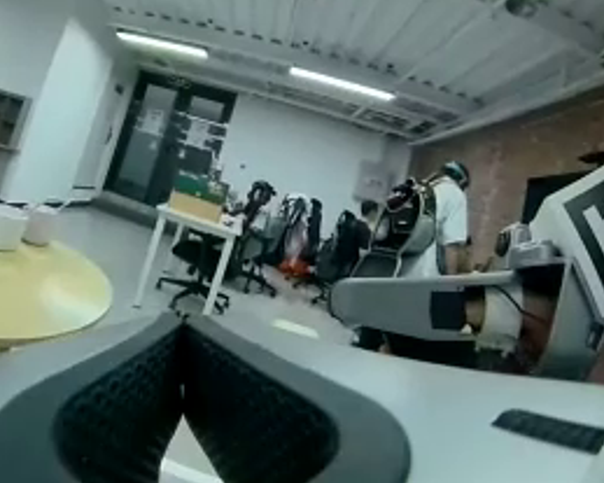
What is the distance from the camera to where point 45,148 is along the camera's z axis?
3481 millimetres

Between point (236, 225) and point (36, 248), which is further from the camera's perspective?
point (236, 225)

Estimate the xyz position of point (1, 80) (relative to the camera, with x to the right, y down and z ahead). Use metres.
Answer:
(-3.497, -1.816, 2.843)

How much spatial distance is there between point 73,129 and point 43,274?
176.04 inches

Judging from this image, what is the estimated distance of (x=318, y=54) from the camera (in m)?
4.321

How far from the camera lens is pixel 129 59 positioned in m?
4.587

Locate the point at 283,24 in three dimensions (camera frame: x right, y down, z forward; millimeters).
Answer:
(-86, -2483, 3658)

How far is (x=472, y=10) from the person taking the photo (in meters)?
2.725

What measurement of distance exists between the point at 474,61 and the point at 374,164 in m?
2.403

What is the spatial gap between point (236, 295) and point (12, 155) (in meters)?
3.047

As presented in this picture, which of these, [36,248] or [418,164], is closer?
[36,248]

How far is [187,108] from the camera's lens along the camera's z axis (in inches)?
198.98

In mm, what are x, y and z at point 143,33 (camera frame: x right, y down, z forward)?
(-1884, -2608, 3599)

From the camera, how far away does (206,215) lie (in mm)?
2560

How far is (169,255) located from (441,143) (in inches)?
173.53

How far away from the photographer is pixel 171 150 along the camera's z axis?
5.110m

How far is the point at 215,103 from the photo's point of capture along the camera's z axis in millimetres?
5119

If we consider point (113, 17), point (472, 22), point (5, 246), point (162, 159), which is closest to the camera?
point (5, 246)

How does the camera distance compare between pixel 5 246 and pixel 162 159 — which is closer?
pixel 5 246

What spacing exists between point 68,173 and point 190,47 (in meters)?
2.590

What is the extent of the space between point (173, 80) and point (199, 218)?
3607 mm

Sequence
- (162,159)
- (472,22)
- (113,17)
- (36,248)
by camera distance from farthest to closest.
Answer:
(162,159) → (113,17) → (472,22) → (36,248)

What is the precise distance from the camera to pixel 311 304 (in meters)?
4.576
